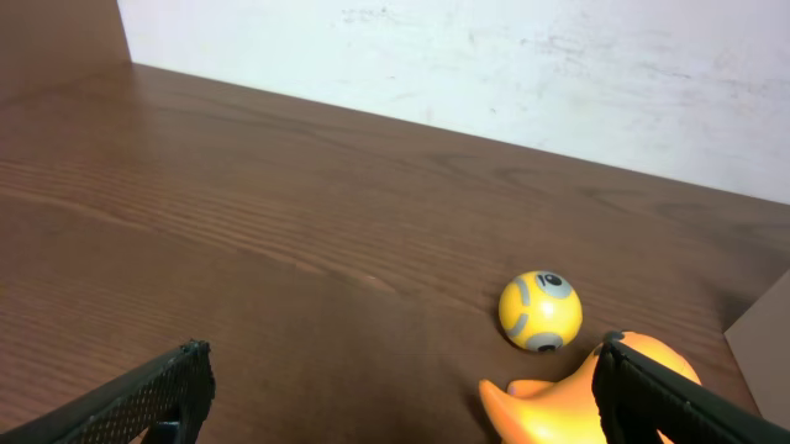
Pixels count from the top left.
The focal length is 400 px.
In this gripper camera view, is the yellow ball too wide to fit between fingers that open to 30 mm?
yes
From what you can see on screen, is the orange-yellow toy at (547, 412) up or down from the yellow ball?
down
